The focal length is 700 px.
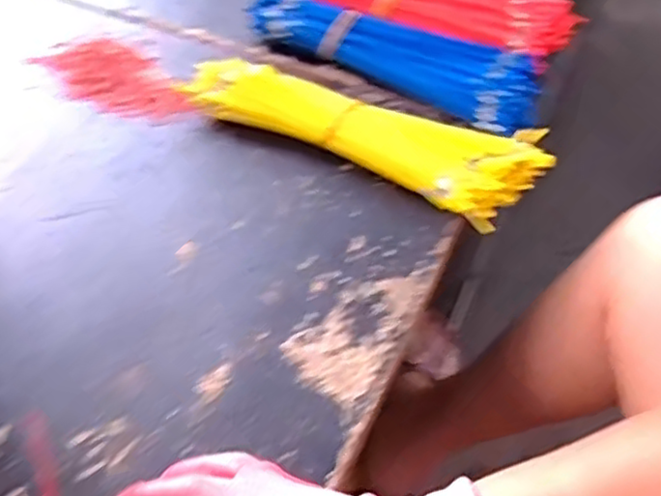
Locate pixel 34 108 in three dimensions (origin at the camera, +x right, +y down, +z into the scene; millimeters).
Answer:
(-240, -113, 575)

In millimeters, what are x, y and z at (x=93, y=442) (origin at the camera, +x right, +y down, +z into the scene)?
(-136, 112, 410)

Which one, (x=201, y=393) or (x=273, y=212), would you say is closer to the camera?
(x=201, y=393)

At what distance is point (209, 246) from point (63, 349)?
0.378 feet

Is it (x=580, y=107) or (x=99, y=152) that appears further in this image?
(x=580, y=107)

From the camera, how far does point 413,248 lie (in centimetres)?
47.9

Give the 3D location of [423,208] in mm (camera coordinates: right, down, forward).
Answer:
(66, -28, 495)

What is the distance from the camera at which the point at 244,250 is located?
48.8cm

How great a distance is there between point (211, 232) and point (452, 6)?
0.275 m

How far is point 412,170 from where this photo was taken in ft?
1.626

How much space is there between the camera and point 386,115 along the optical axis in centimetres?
51.0

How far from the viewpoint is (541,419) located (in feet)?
1.811

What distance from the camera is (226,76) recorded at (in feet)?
1.764

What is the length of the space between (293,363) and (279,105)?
0.201 meters

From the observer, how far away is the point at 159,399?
1.402 ft

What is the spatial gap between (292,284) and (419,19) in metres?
0.259

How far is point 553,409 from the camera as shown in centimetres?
54.4

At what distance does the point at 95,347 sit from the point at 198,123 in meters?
0.192

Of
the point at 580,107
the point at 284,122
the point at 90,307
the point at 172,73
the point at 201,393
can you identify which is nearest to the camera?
the point at 201,393

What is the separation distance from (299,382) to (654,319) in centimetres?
22.7

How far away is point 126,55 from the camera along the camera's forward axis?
59.6 cm

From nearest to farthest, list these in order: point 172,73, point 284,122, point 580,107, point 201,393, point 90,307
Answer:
point 201,393 < point 90,307 < point 284,122 < point 172,73 < point 580,107

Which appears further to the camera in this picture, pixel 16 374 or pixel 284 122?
pixel 284 122
